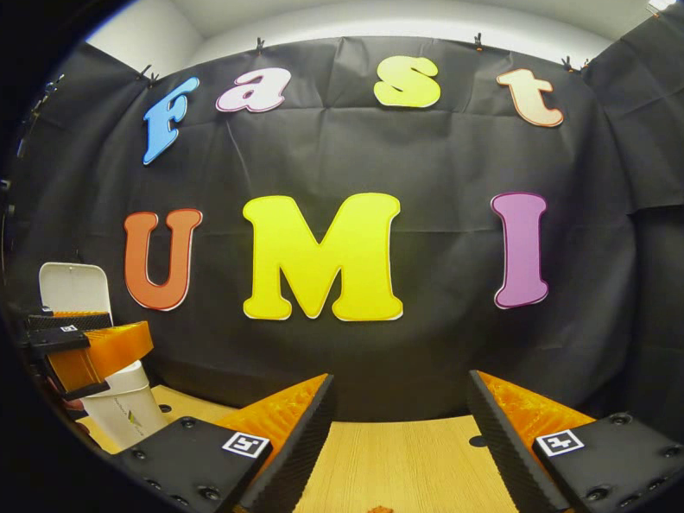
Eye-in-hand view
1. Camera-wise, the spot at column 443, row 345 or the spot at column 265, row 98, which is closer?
spot at column 443, row 345
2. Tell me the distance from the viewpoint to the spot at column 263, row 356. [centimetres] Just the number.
60.1
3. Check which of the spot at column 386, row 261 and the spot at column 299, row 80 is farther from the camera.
spot at column 299, row 80
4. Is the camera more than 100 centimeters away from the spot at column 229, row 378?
no
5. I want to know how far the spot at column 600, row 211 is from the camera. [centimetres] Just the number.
54.0
